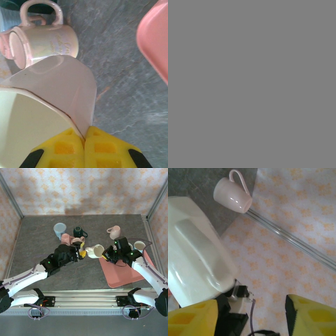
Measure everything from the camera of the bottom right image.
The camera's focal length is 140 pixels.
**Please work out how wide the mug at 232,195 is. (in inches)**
4.3 inches

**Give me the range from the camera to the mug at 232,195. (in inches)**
16.0 inches

